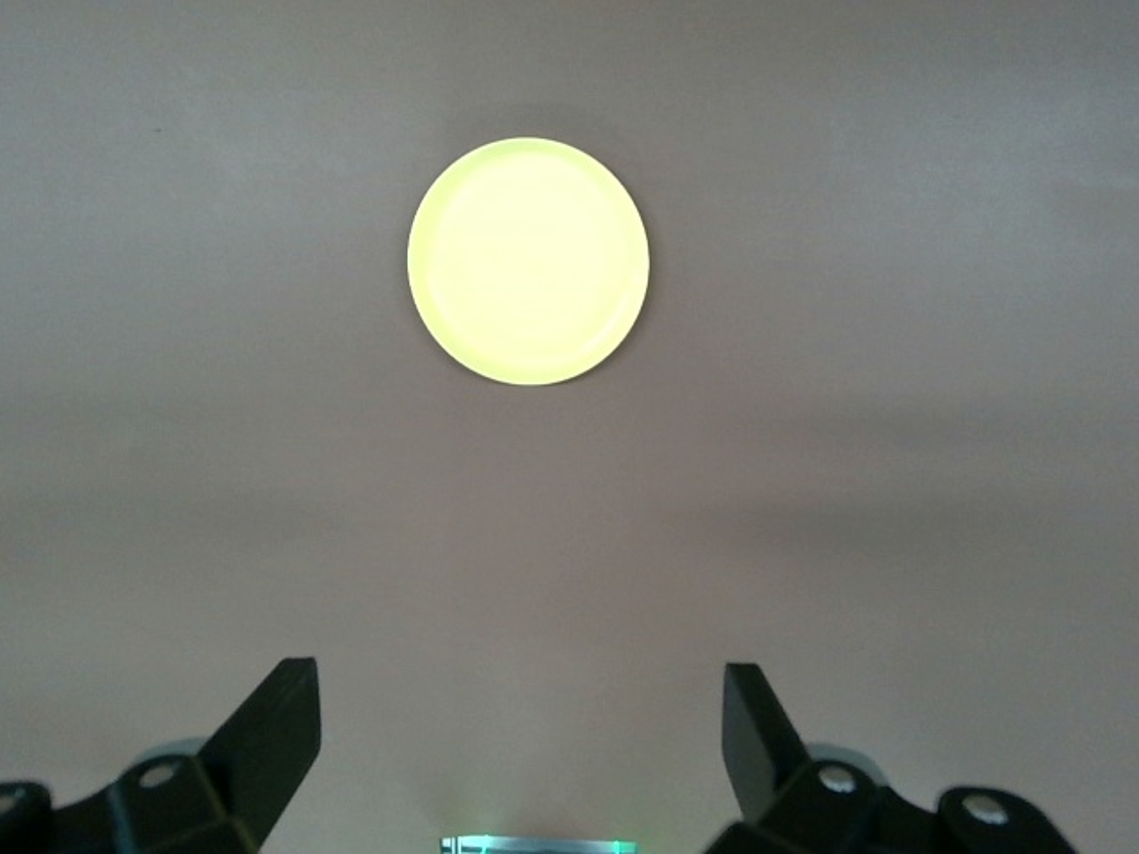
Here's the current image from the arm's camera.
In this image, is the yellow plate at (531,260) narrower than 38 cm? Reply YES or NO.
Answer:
YES.
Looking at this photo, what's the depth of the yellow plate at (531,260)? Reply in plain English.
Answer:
Looks like 54 cm.
